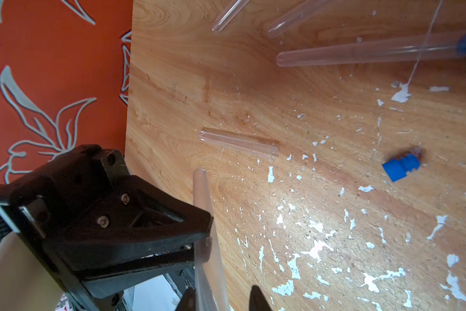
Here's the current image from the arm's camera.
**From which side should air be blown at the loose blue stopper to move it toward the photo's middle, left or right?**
Right.

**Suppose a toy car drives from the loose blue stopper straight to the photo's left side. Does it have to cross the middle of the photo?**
Yes.

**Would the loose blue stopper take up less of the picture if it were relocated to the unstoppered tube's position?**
Yes.

